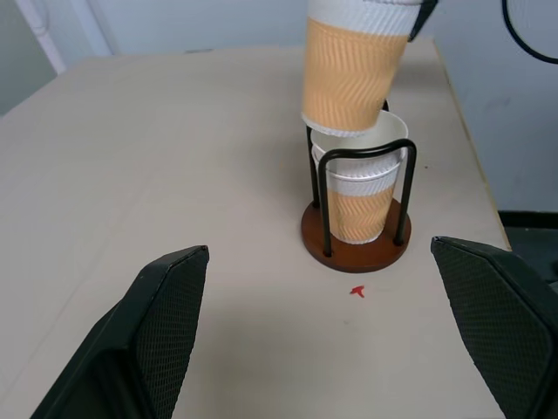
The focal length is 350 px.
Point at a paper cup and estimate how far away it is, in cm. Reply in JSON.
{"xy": [355, 37], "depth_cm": 19.1}
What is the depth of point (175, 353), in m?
0.076
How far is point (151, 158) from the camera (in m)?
0.431
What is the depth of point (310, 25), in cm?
20.6
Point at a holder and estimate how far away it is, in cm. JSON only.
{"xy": [372, 257], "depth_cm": 28.9}
